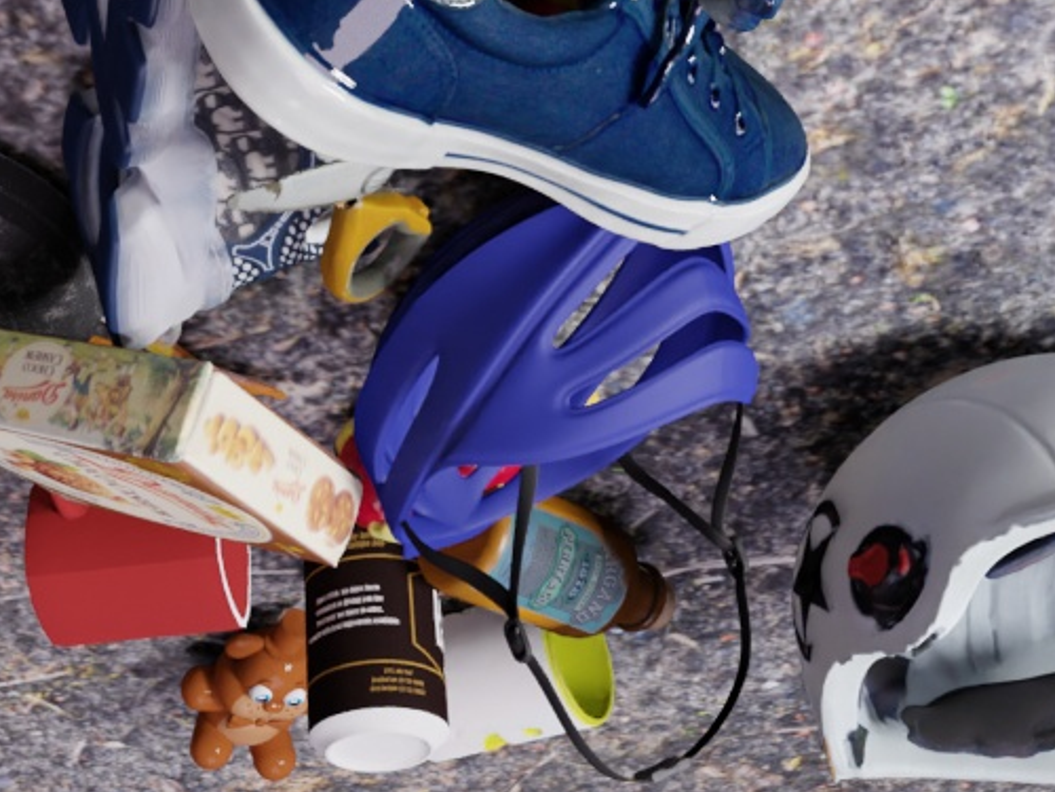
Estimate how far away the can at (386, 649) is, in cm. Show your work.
Edges: (365, 529), (381, 773)
Physical size ≈ 12.8 cm
Apparent size = √((381 − 365)² + (773 − 529)²) = 245 px
Focal length ≈ 1940 px
Distance = focal length × physical size ÷ apparent size = 1940 × 12.8 ÷ 245 = 101.4 cm
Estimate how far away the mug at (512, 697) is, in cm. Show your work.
Edges: (446, 684), (614, 684)
Physical size ≈ 9.7 cm
Apparent size = 614 − 446 = 168 px
Distance = focal length × physical size ÷ apparent size = 1940 × 9.7 ÷ 168 = 112.0 cm
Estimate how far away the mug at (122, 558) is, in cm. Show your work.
Edges: (24, 562), (247, 620)
Physical size ≈ 11.5 cm
Apparent size = √((247 − 24)² + (620 − 562)²) = 230 px
Distance = focal length × physical size ÷ apparent size = 1940 × 11.5 ÷ 230 = 97.0 cm
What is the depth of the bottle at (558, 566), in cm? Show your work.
Edges: (446, 548), (668, 624)
Physical size ≈ 12.4 cm
Apparent size = √((668 − 446)² + (624 − 548)²) = 235 px
Distance = focal length × physical size ÷ apparent size = 1940 × 12.4 ÷ 235 = 102.4 cm
